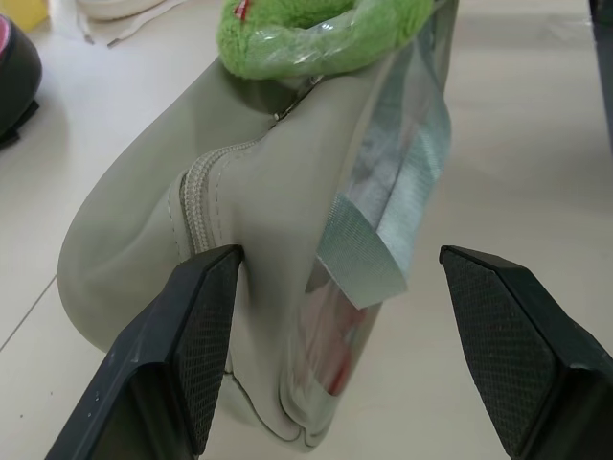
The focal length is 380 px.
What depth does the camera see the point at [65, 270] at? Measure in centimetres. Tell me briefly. The point at [65, 270] lies at roughly 11.9 centimetres from the camera.
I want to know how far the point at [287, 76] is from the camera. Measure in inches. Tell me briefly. In this image, the depth of the point at [287, 76] is roughly 4.8 inches.
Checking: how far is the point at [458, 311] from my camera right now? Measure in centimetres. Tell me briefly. The z-distance from the camera to the point at [458, 311] is 9.6 centimetres.
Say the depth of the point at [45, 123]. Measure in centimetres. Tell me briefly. The point at [45, 123] appears at a camera distance of 38.0 centimetres.
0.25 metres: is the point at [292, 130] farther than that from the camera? No
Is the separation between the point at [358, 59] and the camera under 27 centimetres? Yes
